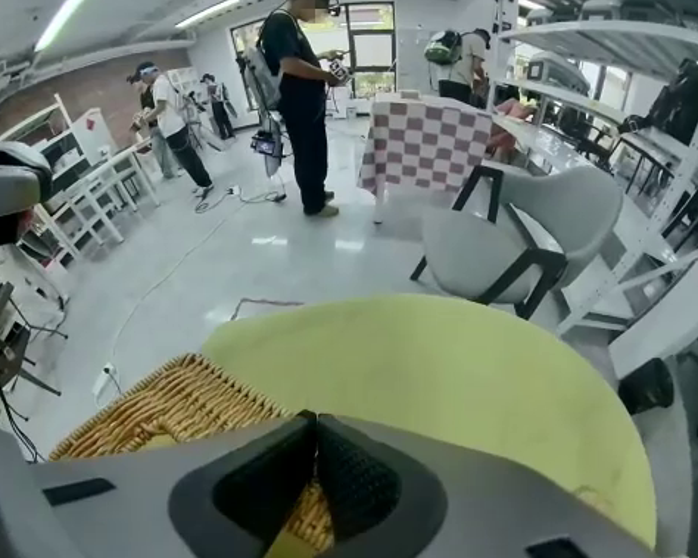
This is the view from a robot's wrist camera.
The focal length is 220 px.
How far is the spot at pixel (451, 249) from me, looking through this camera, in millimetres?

711 millimeters

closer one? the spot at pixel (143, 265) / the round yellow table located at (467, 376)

the round yellow table located at (467, 376)

